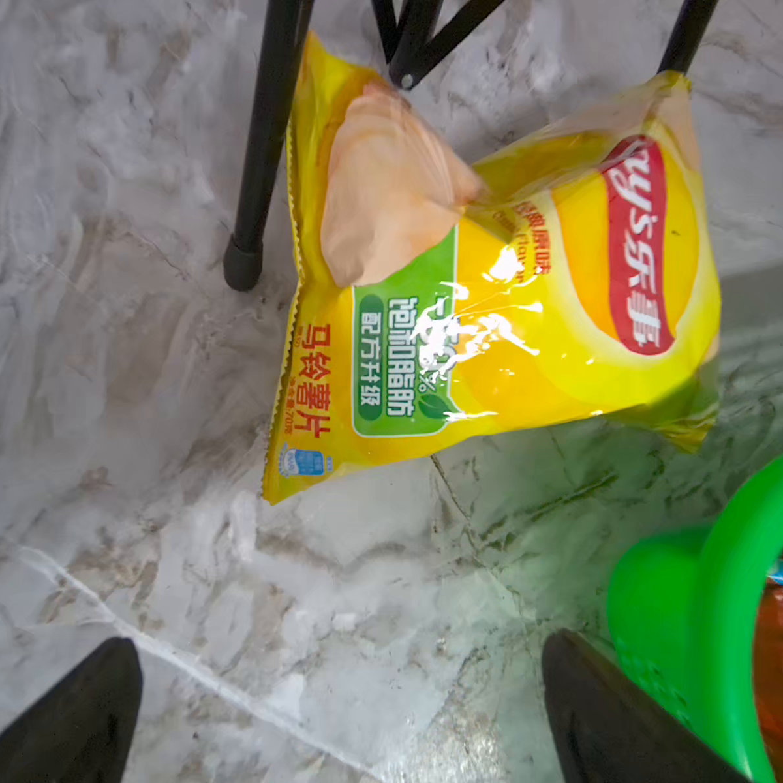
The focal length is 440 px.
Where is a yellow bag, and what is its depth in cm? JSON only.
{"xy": [553, 319], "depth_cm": 13.9}
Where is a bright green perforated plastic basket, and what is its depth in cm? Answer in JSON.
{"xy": [688, 624], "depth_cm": 12.3}
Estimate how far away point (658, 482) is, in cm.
22.1
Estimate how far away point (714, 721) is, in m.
0.114
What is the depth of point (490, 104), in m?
0.248
